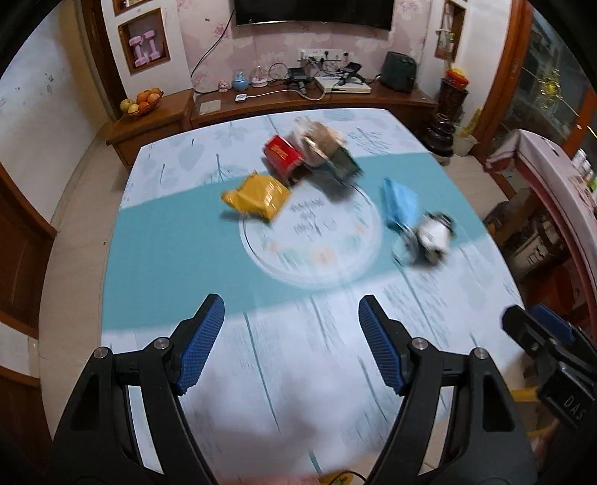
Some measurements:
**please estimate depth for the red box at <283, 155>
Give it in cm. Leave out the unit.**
37.0

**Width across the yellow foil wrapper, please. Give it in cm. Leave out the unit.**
7.2

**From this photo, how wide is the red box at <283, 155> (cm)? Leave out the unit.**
5.0

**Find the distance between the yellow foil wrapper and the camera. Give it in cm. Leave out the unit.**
34.5

